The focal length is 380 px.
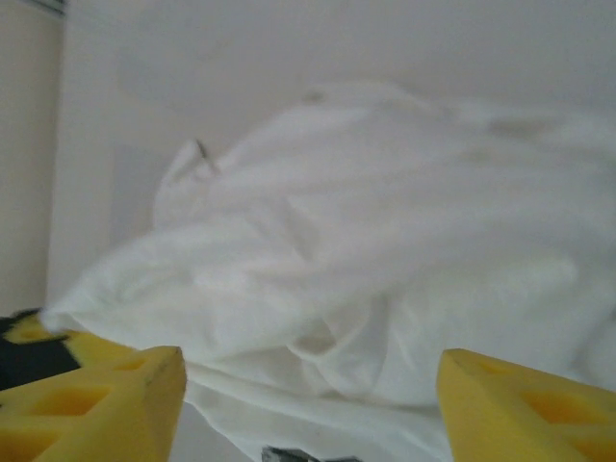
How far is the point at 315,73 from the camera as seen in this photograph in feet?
0.93

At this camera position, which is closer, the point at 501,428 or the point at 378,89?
the point at 501,428

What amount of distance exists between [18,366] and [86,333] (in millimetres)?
33

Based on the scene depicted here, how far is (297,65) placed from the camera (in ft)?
0.97

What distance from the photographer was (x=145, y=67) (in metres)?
0.45

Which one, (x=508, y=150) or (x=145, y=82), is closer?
(x=508, y=150)

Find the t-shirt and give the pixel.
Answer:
[366,260]

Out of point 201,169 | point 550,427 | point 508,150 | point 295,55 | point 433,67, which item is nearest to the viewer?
point 550,427

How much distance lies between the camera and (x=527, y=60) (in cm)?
19.2

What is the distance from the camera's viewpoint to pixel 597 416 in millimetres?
63

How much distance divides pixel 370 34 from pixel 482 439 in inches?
9.90

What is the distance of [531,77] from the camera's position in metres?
0.19

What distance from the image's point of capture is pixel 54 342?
8.02 inches

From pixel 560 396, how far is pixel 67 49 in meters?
0.80

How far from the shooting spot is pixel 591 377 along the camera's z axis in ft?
0.54

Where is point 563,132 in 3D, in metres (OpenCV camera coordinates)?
(0.122, -0.047, 0.178)

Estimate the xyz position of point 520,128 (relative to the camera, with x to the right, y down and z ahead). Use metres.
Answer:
(0.108, -0.052, 0.190)

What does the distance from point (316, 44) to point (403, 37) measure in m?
0.07
